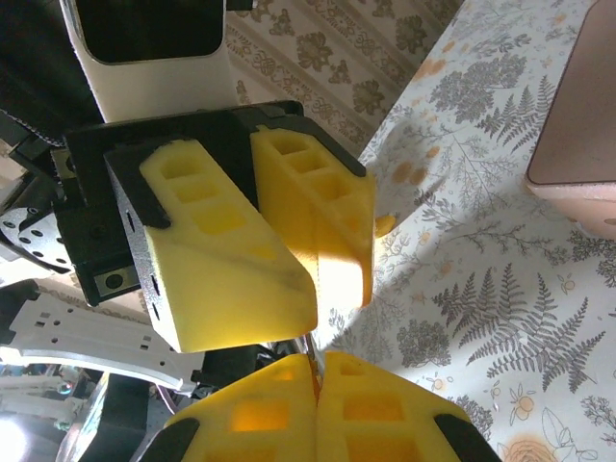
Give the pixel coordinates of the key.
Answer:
[306, 344]

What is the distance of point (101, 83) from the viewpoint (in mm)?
123

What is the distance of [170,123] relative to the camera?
0.12 m

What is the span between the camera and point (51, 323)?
38.9cm

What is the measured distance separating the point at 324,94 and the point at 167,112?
24.26 inches

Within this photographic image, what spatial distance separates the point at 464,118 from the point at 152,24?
0.47 meters

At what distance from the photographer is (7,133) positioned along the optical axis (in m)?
0.18

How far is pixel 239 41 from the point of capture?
2.082 feet

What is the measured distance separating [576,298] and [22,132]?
381 mm

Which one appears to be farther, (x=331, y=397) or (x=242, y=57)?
(x=242, y=57)

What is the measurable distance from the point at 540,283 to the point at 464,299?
0.239 ft

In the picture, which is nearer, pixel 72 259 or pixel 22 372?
pixel 72 259

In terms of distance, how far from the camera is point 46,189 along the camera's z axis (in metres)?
0.21

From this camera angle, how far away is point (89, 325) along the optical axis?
40.4 centimetres

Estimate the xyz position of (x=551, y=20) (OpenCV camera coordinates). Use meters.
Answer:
(0.294, -0.257, 0.454)

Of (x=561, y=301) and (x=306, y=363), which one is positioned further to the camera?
(x=561, y=301)

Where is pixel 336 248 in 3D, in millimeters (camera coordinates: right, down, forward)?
(6, 5, 95)

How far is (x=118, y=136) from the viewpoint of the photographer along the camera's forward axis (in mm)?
117
